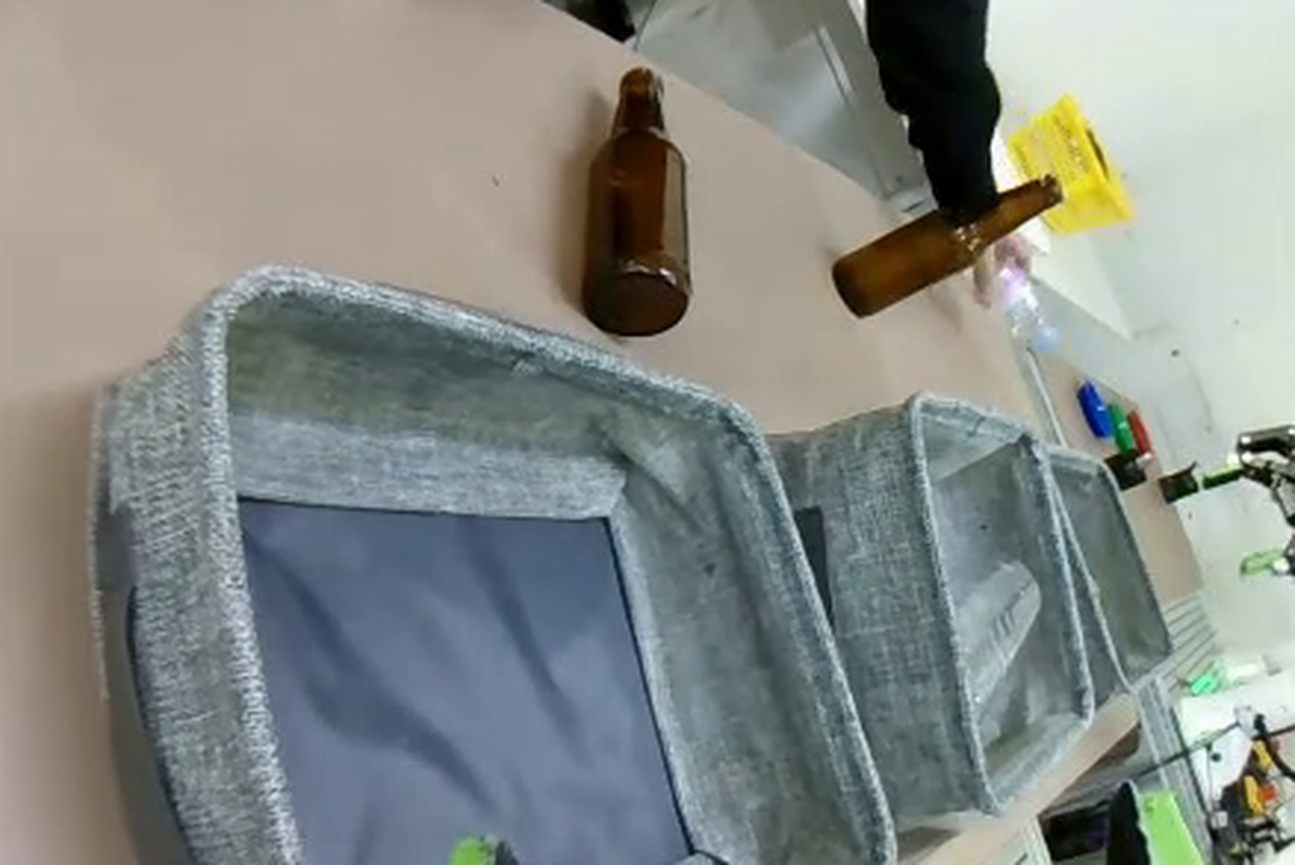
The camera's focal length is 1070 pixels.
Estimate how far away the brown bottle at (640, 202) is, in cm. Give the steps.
Actual span ≈ 4.9 cm
Opposite edges: (588, 202), (682, 202)
Span in the image = 682 − 588 = 94 px
Distance from the camera = focal length × actual span ÷ span in the image = 1070 × 4.9 ÷ 94 = 55.8 cm
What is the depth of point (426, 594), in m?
0.373
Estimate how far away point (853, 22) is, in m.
1.327
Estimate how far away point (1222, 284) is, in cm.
324.7
